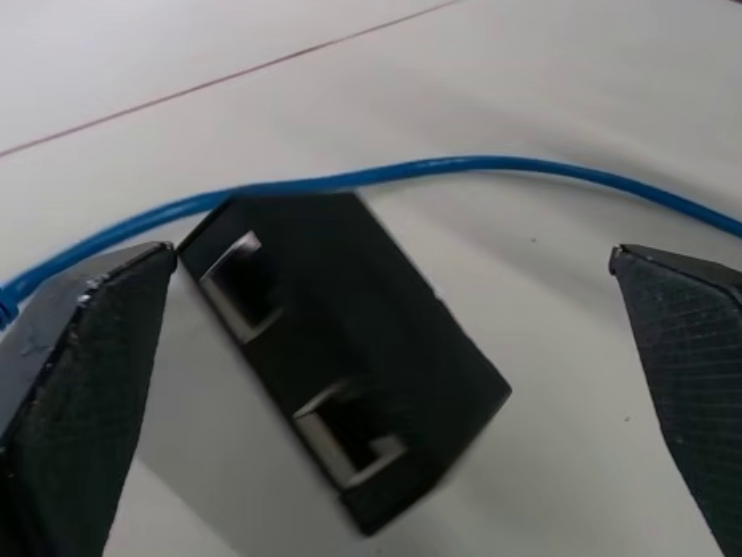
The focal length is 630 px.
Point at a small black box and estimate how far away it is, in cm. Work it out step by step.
Pixel: (342, 351)
Edge pixels: (240, 195), (446, 475)
Size in pixels = √((446 − 240)² + (475 − 195)²) = 348 px
Real size ≈ 5.8 cm
Distance from the camera = focal length × real size ÷ size in pixels = 630 × 5.8 ÷ 348 = 10.5 cm
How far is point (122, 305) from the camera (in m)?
0.081
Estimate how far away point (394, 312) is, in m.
0.109
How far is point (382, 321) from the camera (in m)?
0.107
